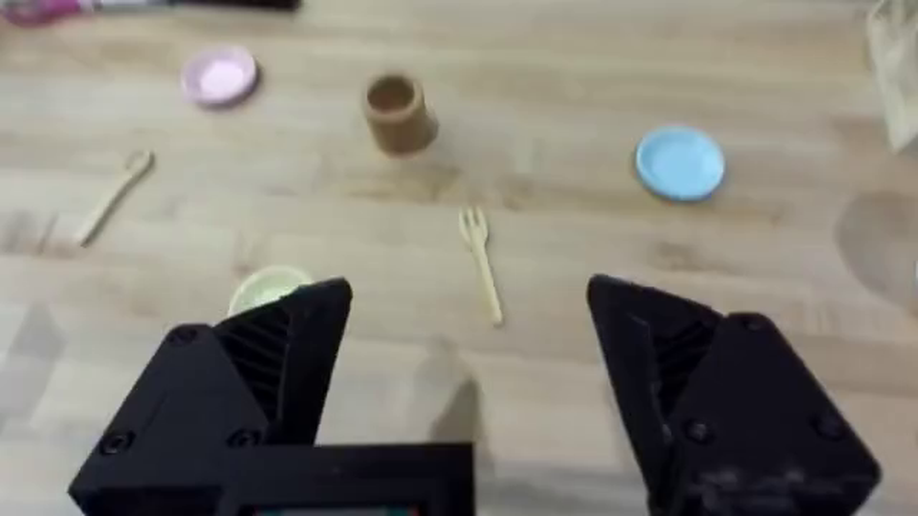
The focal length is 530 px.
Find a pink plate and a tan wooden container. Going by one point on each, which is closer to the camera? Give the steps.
Pink plate: at (220, 76), depth ≈ 56.7 cm
Tan wooden container: at (395, 113), depth ≈ 46.7 cm
Comparison: 46.7 < 56.7
Answer: tan wooden container
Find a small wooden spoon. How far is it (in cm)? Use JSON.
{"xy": [114, 194], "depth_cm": 51.4}
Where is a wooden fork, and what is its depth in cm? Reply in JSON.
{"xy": [481, 264], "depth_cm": 46.1}
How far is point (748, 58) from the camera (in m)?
0.556
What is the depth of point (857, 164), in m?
0.493
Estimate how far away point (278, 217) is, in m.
0.495
